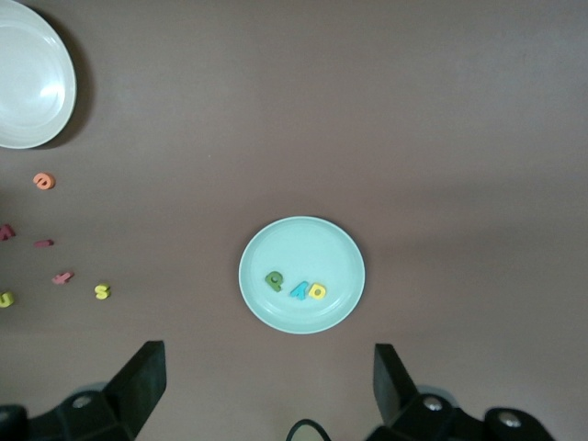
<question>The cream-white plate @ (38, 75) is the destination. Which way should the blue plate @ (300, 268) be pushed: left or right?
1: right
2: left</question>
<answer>2</answer>
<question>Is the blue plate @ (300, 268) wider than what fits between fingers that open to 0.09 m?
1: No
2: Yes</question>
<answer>2</answer>
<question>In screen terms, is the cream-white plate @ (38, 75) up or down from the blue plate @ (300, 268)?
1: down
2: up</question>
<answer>2</answer>
